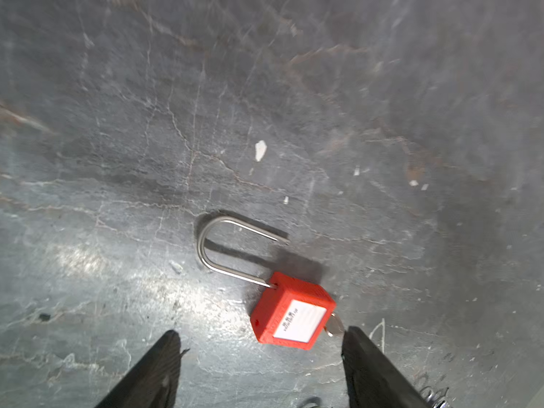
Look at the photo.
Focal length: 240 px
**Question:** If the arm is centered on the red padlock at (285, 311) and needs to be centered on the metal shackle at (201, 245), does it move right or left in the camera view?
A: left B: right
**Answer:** A

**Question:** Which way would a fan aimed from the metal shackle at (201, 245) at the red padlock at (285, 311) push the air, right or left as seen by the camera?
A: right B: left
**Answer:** A

